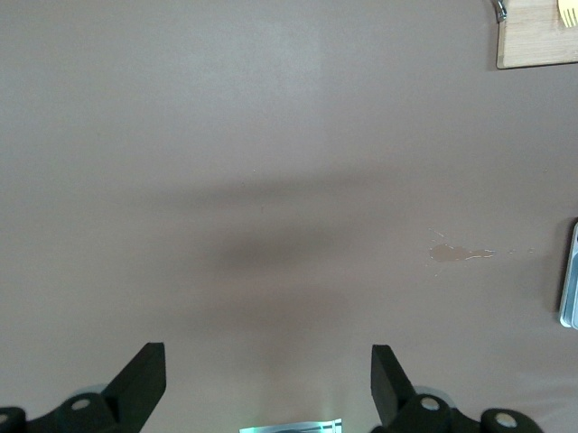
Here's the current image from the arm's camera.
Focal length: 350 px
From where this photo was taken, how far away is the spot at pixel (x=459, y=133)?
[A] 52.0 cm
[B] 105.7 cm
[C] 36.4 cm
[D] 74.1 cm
[A]
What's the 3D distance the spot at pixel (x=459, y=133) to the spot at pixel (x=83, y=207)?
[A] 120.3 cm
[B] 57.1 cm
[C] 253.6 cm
[B]
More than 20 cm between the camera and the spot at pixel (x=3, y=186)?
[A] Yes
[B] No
[A]
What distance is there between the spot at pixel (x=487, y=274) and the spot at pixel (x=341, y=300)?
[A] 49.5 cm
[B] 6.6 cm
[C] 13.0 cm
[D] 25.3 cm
[D]
